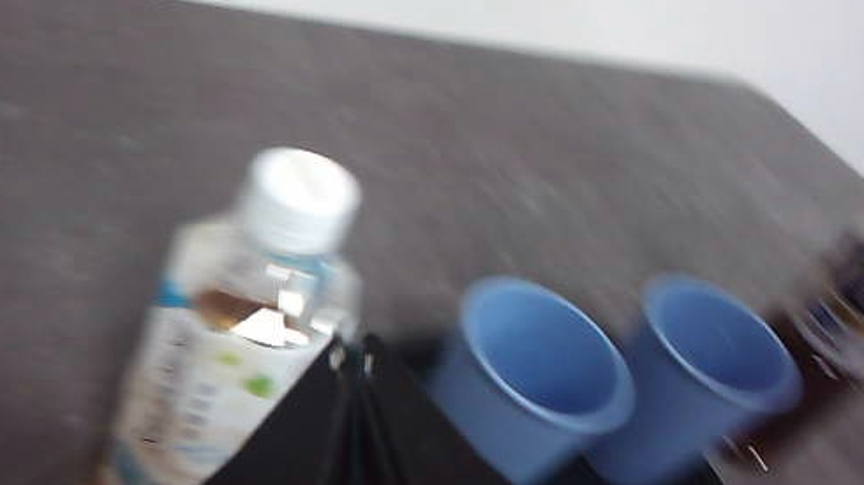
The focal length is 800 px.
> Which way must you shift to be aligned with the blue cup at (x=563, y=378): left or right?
Right
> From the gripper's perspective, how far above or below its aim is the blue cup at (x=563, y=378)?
17.0 cm down
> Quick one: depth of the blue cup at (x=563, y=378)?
40.5 cm
